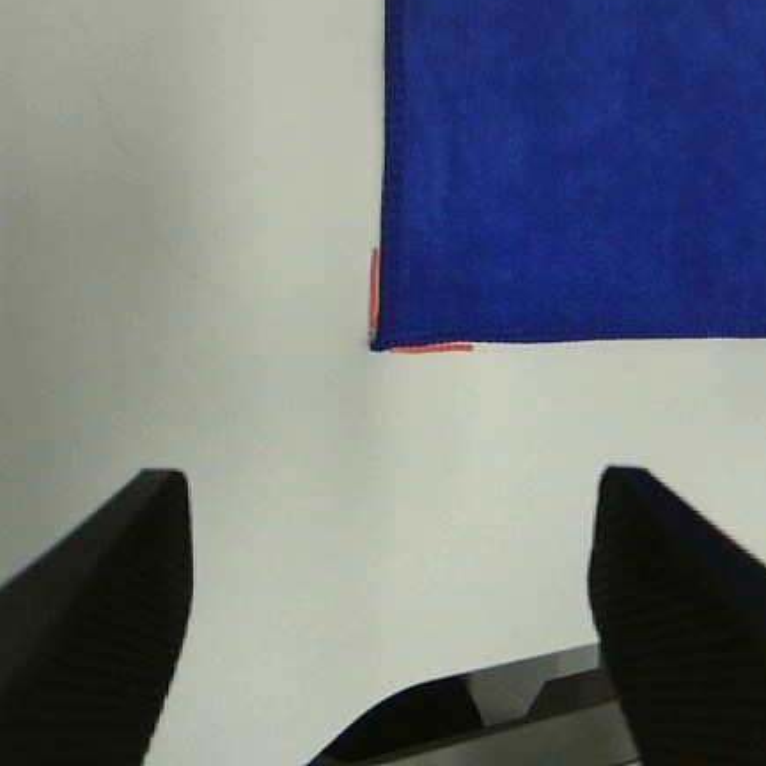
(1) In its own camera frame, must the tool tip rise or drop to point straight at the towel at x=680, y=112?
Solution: up
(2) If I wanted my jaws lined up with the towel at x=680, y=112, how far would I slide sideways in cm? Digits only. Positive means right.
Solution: 10.3
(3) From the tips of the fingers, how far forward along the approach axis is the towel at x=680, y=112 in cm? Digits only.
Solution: 20.6
